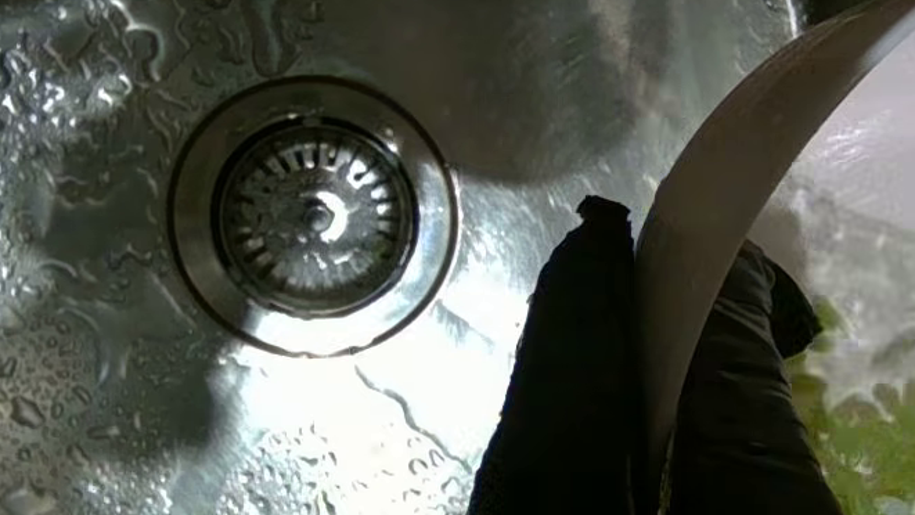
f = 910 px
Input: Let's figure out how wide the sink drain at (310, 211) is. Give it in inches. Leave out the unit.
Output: 4.5
